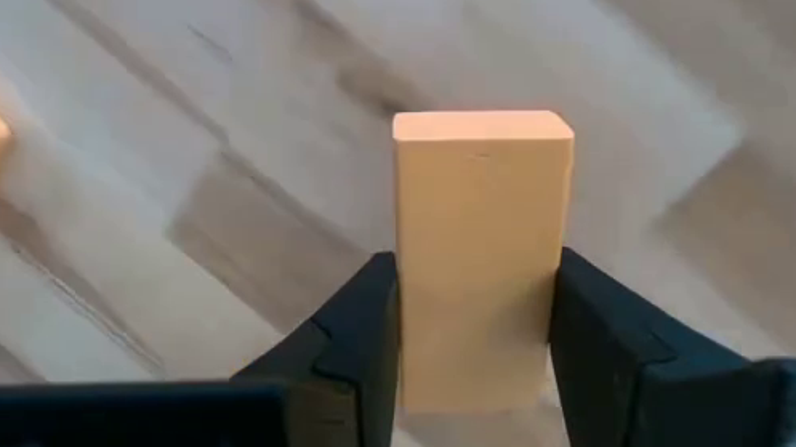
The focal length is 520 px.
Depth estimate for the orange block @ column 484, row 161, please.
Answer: roughly 0.085m
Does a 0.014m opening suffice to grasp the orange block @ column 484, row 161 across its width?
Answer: no
